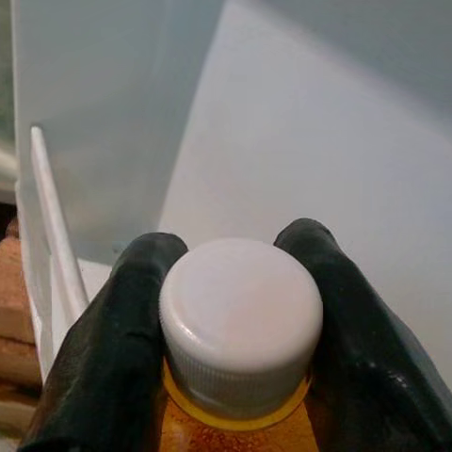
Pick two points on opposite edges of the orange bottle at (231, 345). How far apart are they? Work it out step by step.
Real size: about 2.4 cm
Endpoints: (167, 345), (314, 345)
Apparent size = 314 - 167 = 147 px
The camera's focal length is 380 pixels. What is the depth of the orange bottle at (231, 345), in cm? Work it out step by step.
Distance from the camera = focal length * real size / apparent size = 380 * 2.4 / 147 = 6.2 cm
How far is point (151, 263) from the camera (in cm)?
7.3
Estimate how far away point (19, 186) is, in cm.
29.8
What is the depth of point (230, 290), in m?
0.064
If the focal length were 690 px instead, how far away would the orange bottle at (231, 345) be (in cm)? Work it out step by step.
Distance from the camera = focal length * real size / apparent size = 690 * 2.4 / 147 = 11.3 cm
